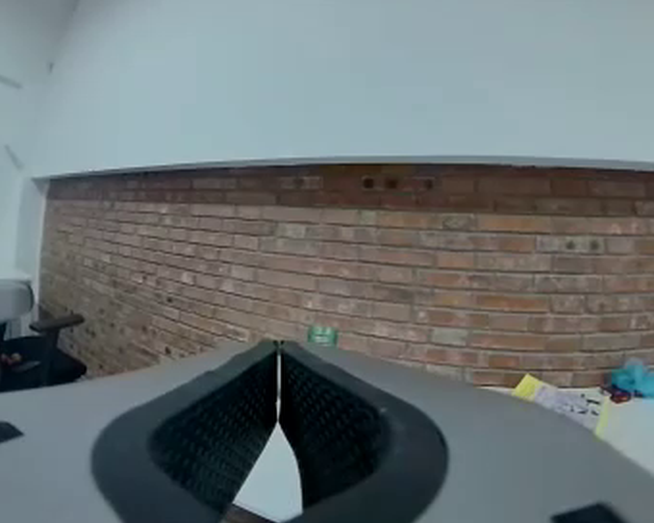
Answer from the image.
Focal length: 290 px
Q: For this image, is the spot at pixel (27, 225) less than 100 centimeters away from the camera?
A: No.
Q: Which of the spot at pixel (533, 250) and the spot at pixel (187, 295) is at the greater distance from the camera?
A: spot at pixel (187, 295)
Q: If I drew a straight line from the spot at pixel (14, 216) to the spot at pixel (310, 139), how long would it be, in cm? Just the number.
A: 226.7
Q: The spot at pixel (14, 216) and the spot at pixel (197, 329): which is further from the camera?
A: spot at pixel (14, 216)
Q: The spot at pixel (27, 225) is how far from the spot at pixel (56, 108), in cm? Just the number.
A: 91.4
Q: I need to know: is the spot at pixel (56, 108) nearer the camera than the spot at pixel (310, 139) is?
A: No.
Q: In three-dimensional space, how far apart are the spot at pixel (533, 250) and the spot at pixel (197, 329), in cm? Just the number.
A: 125.5
